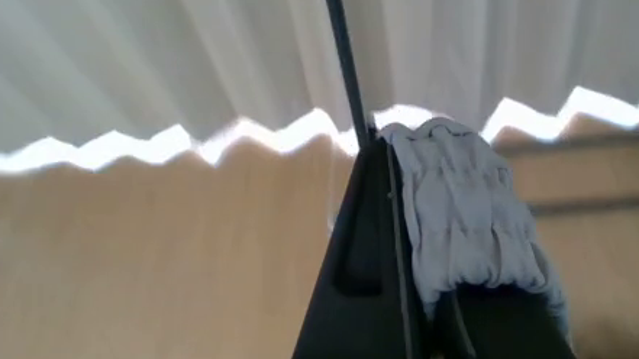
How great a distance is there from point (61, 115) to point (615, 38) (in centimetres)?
112.4

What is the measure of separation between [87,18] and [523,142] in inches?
35.48

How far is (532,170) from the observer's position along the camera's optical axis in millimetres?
997

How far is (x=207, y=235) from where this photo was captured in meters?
1.130

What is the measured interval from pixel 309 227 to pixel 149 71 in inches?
18.06

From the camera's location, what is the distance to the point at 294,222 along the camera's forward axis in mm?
1089

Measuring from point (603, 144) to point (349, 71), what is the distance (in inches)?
24.75

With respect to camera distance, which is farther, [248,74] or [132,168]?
[132,168]

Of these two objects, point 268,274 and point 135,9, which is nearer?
point 135,9

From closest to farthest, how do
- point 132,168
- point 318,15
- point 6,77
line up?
point 318,15 → point 6,77 → point 132,168

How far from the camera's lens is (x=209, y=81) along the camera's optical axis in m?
0.946

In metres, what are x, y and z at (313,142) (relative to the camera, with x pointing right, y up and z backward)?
(-0.012, 0.091, -1.166)

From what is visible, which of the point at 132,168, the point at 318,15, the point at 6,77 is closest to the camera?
the point at 318,15

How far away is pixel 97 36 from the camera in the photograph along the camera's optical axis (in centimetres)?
87.7

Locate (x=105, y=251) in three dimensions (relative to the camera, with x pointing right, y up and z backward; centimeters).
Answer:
(-50.9, -17.1, -117.8)

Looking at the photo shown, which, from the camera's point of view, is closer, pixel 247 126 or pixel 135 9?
pixel 135 9

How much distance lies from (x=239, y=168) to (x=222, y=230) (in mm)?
173

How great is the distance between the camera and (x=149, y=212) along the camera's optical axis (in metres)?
1.212

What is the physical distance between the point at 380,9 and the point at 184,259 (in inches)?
27.74

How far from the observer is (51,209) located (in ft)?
4.263

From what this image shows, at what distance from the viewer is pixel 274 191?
1.151m

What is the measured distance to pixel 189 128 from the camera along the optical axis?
1.060m

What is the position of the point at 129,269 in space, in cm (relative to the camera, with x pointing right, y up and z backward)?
(-43.4, -20.9, -113.1)
